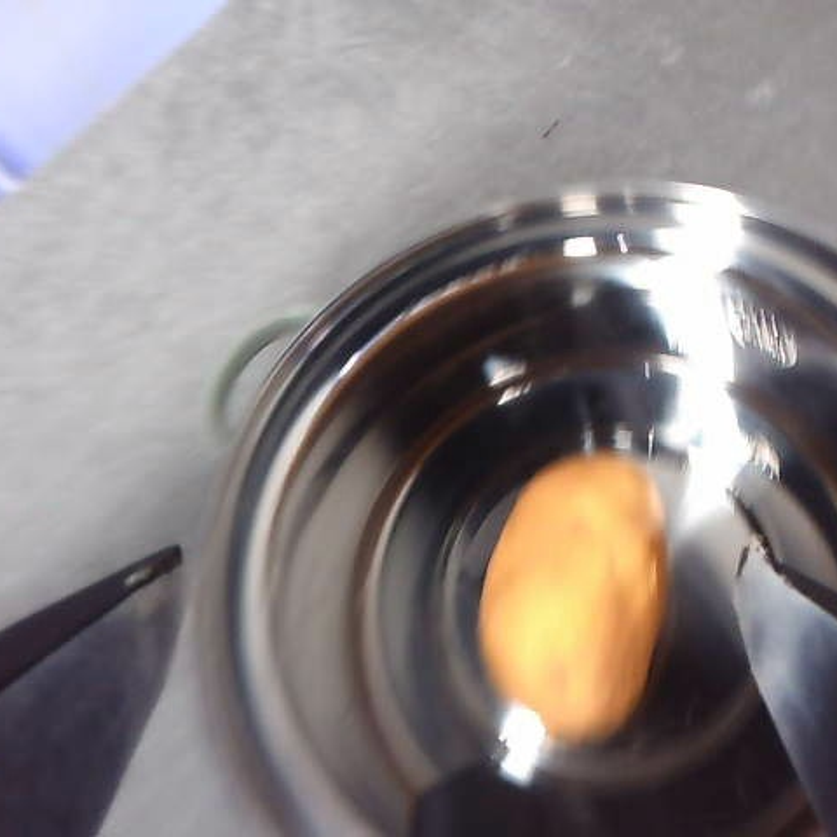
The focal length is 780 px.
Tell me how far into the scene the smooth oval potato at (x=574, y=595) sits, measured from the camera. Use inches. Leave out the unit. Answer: 9.8
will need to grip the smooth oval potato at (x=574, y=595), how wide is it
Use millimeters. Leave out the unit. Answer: 60
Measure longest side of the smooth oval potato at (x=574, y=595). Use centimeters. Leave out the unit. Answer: 9.4
